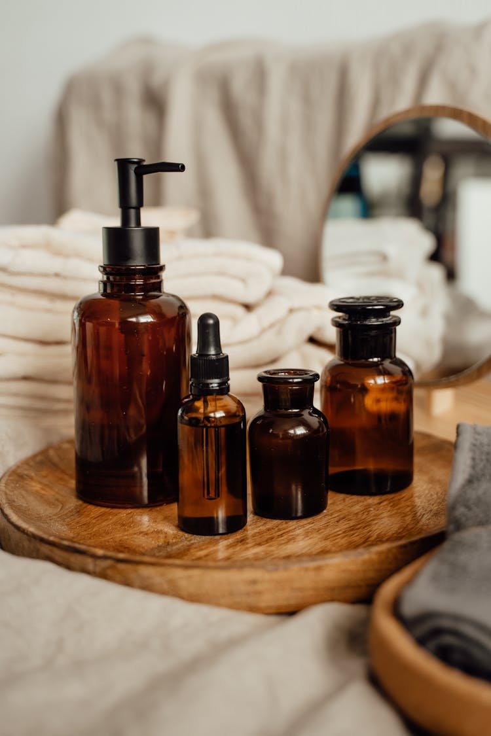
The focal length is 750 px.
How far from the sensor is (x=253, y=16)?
1094 millimetres

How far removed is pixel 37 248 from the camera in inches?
27.0

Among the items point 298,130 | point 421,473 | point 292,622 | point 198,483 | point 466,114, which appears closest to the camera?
point 292,622

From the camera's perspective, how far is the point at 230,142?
1042 millimetres

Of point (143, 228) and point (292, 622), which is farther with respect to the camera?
point (143, 228)

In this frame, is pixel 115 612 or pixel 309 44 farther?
pixel 309 44

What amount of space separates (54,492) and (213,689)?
0.90ft

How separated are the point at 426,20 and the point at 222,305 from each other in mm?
555

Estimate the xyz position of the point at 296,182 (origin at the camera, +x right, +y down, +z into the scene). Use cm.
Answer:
(7, -25, 100)

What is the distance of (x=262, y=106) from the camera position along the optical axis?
1000 mm

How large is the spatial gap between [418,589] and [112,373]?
0.86 ft

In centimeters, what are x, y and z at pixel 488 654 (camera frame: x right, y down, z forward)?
(10, 12, 31)

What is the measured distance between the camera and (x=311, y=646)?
14.4 inches

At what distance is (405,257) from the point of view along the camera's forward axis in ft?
2.88

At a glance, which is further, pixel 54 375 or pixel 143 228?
pixel 54 375

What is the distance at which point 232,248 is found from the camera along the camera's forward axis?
0.68 meters

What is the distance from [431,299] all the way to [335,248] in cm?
15

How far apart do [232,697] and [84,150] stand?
36.7 inches

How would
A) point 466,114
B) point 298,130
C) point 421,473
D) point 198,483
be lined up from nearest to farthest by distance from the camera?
1. point 198,483
2. point 421,473
3. point 466,114
4. point 298,130

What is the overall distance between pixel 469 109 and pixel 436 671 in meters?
0.65

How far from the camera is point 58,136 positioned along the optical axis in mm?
1124

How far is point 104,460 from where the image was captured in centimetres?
52

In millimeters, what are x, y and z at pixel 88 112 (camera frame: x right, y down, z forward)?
(-231, -375, 1096)
